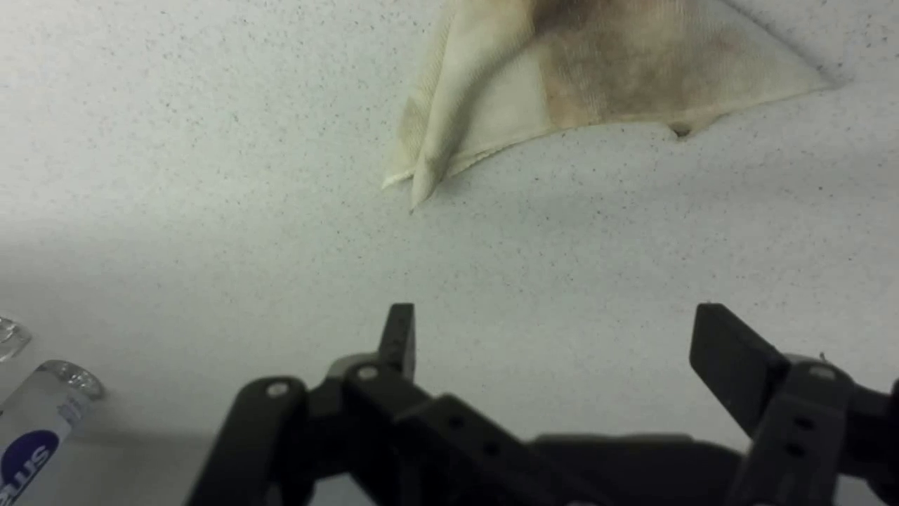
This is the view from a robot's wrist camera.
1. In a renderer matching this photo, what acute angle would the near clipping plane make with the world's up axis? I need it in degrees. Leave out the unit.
51
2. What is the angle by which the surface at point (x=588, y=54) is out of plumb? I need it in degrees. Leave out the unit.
72
